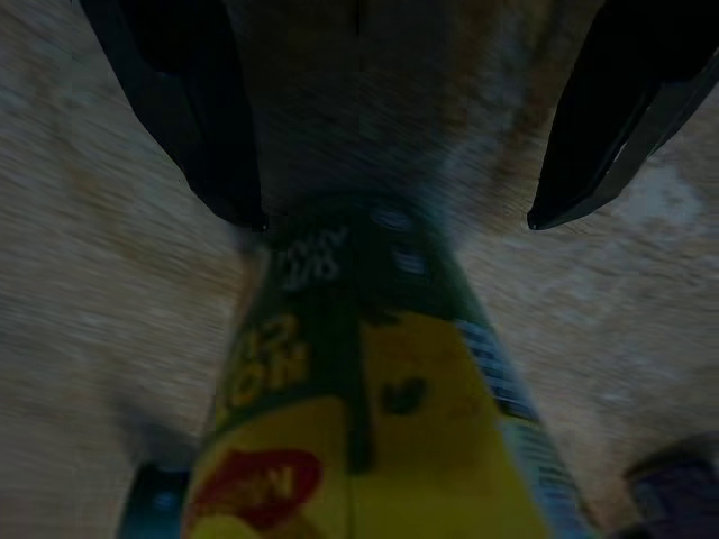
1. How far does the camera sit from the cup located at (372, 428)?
7.1cm
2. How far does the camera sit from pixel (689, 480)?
29.8cm
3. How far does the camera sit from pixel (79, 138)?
11.4cm
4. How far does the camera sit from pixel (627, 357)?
21.8cm
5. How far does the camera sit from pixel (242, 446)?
7.4cm
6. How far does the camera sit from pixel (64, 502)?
26.3cm
